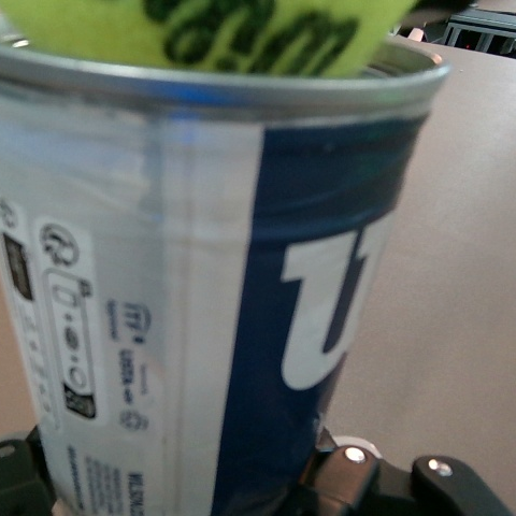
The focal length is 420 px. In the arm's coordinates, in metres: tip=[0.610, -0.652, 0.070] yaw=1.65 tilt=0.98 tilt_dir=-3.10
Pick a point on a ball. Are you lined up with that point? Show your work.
Ball: pixel (208, 30)
Spot straight below the gripper: (184, 496)
Gap right in the picture ~ 0.004 m
Gap up in the picture ~ -0.028 m, ignoring height (the point only appears above the landing spot because of the viewpoint)
Picture right, in the arm's axes = (cos(yaw), sin(yaw)) = (cos(1.65), sin(1.65)) = (-0.079, 0.997)
Picture up, in the arm's axes = (-sin(yaw), cos(yaw)) = (-0.997, -0.079)
Move = gap right * picture right + gap up * picture up = 0.004 * (-0.079, 0.997) + (-0.028) * (-0.997, -0.079) = (0.028, 0.006) m
New position = tip + move = (0.610, -0.652) + (0.028, 0.006) = (0.638, -0.646) m
Length of the move = sqrt(0.028**2 + 0.006**2) = 0.029 m
Lined up (within 0.02 m)? 0.029 >= 0.02, so no
